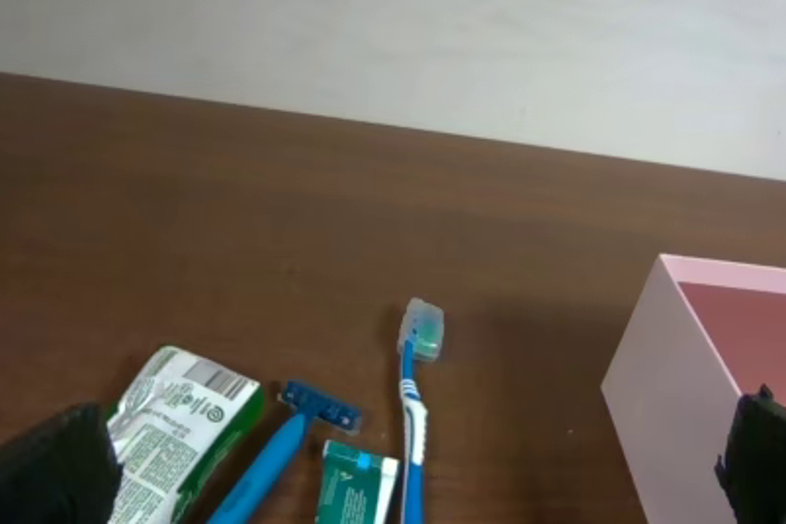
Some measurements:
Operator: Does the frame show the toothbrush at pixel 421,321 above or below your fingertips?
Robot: Above.
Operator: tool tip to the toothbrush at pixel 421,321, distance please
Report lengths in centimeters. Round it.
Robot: 27 cm.
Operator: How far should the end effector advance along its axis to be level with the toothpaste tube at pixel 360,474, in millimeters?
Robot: 123 mm.
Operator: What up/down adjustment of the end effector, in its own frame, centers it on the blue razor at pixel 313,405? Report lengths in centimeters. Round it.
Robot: Down by 14 cm.
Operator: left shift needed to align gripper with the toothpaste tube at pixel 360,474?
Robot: Yes.
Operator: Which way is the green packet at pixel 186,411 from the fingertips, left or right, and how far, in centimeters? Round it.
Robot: Left by 10 cm.
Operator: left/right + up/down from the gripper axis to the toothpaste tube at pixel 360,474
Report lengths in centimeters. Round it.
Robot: Left by 3 cm and down by 15 cm.
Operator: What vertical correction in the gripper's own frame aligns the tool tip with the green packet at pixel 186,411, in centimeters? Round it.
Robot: Down by 12 cm.
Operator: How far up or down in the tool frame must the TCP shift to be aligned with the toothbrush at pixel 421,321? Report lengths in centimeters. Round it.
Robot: Down by 14 cm.
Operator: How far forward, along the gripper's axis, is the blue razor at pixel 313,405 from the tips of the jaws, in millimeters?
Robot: 157 mm.
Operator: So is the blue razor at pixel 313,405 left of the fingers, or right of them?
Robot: Left.
